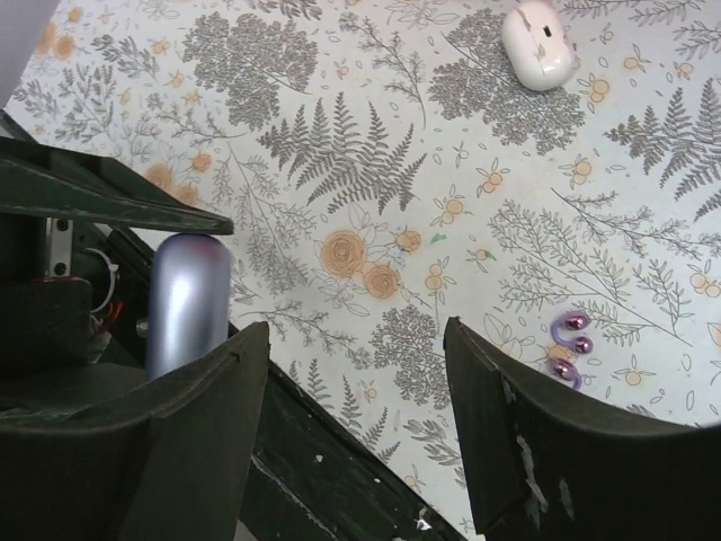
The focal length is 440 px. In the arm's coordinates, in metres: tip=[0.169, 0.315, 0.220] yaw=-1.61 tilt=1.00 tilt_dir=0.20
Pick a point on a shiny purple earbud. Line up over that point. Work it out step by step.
Shiny purple earbud: at (577, 320)
Where the gripper would land: (450, 323)
Gap right in the picture ~ 0.087 m
Gap up in the picture ~ 0.002 m
Picture right, in the arm's axes = (cos(yaw), sin(yaw)) = (cos(-1.61), sin(-1.61)) = (-0.039, -0.999)
Picture up, in the arm's axes = (-sin(yaw), cos(yaw)) = (0.999, -0.039)
Move = gap right * picture right + gap up * picture up = 0.087 * (-0.039, -0.999) + 0.002 * (0.999, -0.039) = (-0.001, -0.087) m
New position = tip + move = (0.169, 0.315) + (-0.001, -0.087) = (0.168, 0.228) m
Length of the move = sqrt((-0.001)**2 + (-0.087)**2) = 0.087 m
Lined up to begin with (within 0.02 m)? 0.087 >= 0.02, so no
